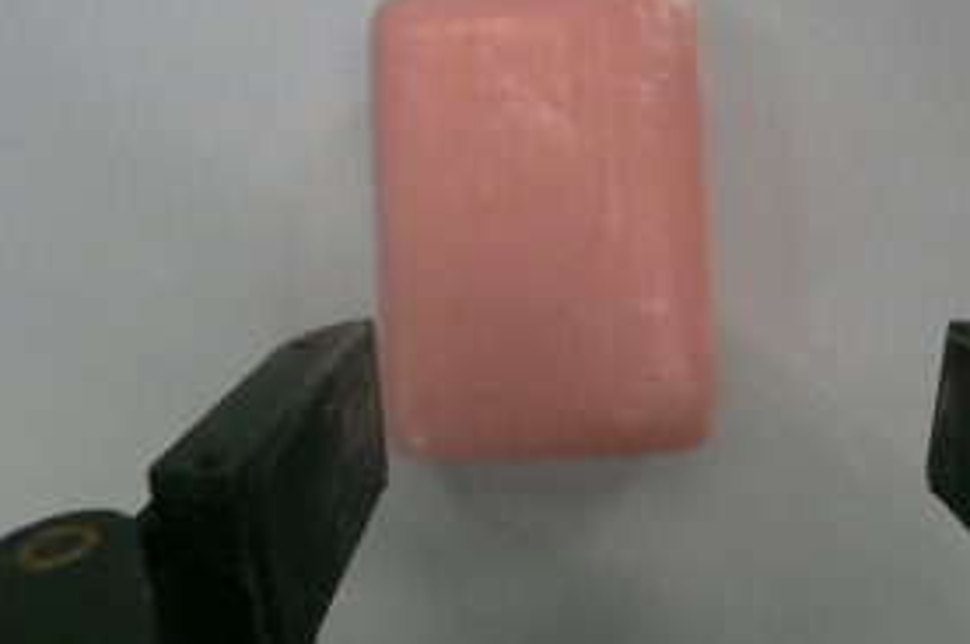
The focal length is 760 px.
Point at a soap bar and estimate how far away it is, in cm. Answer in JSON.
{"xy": [544, 327], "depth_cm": 11.4}
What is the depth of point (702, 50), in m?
0.14
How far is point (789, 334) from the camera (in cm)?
14.1
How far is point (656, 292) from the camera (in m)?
0.11
